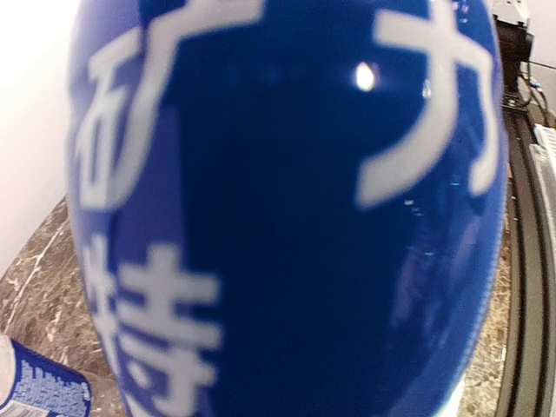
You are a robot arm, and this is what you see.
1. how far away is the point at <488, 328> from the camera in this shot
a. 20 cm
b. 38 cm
a. 20 cm
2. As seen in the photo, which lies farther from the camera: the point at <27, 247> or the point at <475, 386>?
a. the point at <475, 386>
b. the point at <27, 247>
b. the point at <27, 247>
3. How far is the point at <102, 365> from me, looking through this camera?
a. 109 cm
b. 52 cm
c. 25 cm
c. 25 cm
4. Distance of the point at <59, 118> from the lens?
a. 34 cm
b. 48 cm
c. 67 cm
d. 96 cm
b. 48 cm
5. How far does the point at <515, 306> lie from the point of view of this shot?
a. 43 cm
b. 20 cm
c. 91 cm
b. 20 cm
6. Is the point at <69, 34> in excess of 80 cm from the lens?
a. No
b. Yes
a. No
